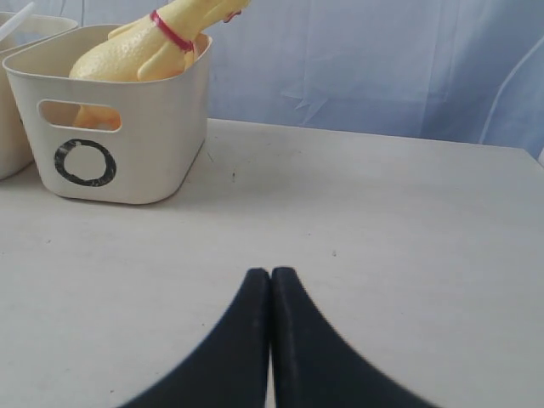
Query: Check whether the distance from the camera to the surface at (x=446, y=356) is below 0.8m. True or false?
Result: true
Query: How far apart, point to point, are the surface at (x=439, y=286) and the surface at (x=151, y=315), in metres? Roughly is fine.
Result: 0.26
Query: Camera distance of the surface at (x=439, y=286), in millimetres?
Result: 396
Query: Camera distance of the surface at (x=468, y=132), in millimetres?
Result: 780
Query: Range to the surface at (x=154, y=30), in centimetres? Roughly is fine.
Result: 40
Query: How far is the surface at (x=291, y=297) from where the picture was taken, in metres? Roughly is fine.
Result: 0.10
